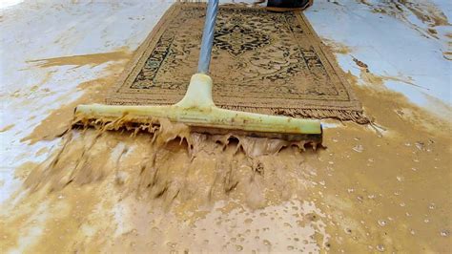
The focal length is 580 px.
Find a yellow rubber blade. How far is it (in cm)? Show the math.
Position in the image: (205, 116)
Endpoints: (77, 106), (319, 127)
Size in the image = sqrt((319 - 77)**2 + (127 - 106)**2) = 243 px
Actual size ~ 45.0 cm
Distance = focal length * actual size / size in the image = 580 * 45.0 / 243 = 107.4 cm
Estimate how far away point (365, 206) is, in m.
0.986
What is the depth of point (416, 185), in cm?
102.5
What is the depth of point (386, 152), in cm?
109.3
